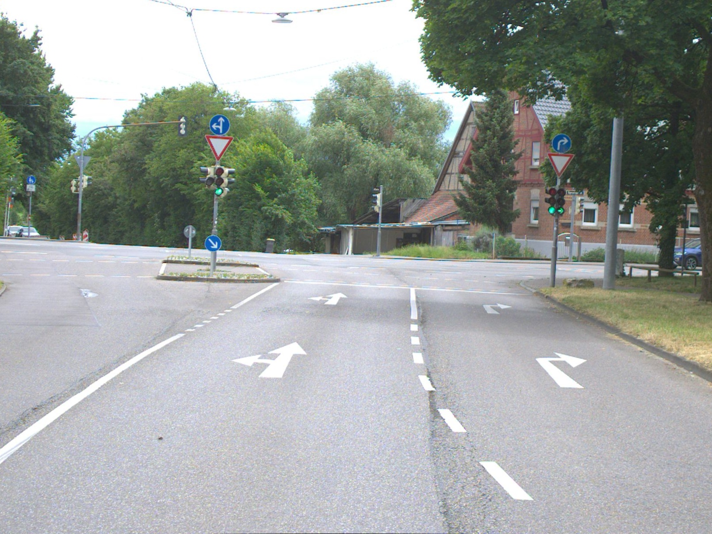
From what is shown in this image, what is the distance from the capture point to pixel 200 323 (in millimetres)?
23686

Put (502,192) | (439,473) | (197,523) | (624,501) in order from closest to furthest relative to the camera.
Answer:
(197,523), (624,501), (439,473), (502,192)

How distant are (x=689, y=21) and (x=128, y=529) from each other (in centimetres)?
2308

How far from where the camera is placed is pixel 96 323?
75.0 feet

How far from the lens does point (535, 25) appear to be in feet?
100

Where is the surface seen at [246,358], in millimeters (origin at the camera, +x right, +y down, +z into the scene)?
(-1294, 1080, 18025)

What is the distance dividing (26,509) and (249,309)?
19345mm

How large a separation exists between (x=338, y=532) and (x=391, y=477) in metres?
1.82

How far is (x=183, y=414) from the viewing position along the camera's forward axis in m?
12.7

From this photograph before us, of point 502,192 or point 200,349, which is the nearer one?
point 200,349

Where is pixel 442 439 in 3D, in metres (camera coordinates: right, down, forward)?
(0.66, 1.31, 11.61)

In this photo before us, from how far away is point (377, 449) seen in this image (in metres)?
11.0

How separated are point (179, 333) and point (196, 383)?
6409 millimetres

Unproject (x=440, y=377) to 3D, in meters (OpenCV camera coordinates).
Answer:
(0.91, 1.19, 16.52)

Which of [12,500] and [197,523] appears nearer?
[197,523]

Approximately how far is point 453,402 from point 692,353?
6.76m

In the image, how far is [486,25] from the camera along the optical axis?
3044 centimetres

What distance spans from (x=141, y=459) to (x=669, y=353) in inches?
484

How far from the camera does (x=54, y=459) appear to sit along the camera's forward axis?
10068mm

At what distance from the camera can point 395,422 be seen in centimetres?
1264

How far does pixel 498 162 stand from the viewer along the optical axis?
7773 centimetres

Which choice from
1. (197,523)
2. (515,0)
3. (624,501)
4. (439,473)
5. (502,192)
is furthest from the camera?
(502,192)

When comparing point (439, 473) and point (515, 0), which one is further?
point (515, 0)
